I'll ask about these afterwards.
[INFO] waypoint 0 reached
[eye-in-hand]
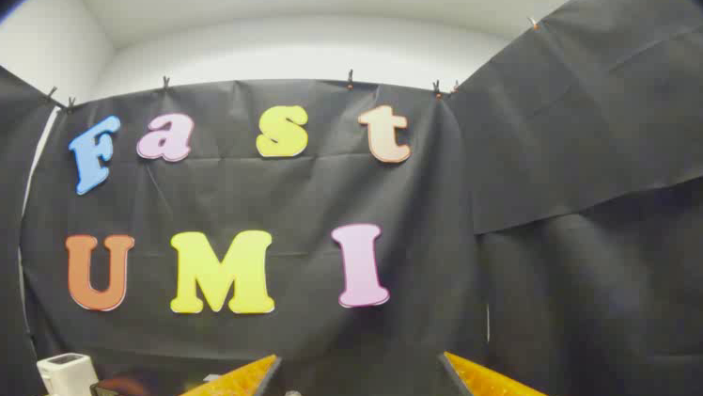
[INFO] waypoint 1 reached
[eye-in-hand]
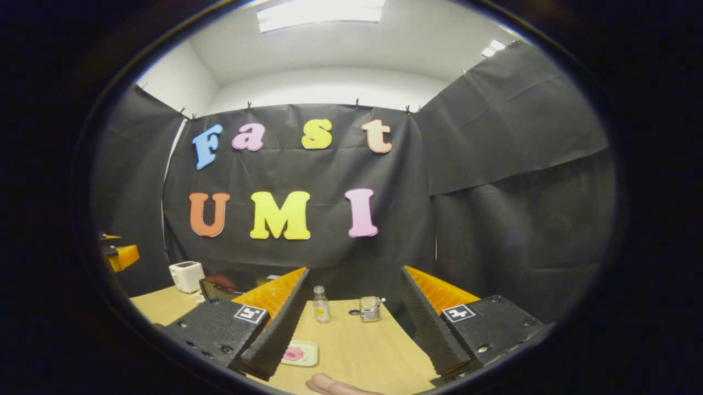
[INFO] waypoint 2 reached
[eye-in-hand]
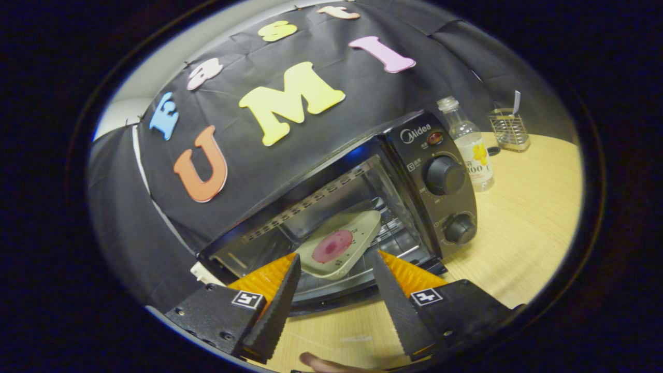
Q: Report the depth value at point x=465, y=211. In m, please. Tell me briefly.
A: Estimated at 0.13m.
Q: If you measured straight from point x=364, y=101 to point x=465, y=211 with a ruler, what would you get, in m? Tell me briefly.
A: Roughly 0.55m.
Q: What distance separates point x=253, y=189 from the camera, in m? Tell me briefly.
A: 0.57m, roughly.
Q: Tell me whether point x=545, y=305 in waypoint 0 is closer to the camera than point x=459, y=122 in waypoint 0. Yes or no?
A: yes
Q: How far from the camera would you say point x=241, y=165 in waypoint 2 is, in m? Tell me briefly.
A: About 0.55m from the camera.
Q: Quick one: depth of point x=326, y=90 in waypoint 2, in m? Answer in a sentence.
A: Point x=326, y=90 in waypoint 2 sits about 0.51m away.
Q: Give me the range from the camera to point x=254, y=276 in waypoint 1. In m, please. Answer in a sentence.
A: Its depth is about 0.83m.
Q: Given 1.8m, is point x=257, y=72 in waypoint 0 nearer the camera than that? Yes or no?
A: yes
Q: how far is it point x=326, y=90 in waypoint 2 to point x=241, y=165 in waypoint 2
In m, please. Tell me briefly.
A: About 0.44m.
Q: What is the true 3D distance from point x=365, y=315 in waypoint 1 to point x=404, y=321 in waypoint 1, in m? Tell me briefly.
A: Roughly 0.53m in a straight line.
